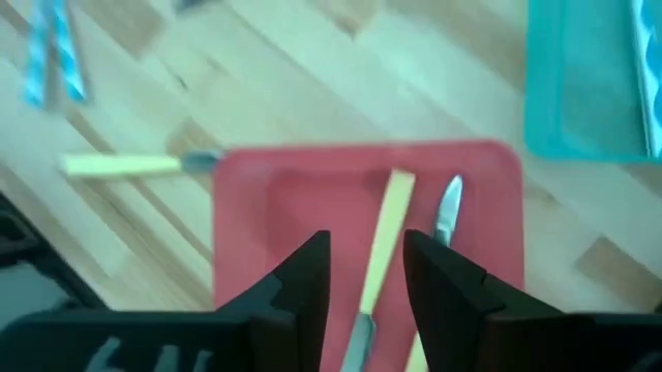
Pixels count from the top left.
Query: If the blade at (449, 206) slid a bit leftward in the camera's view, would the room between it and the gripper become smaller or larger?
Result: smaller
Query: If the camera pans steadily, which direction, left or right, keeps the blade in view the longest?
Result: right
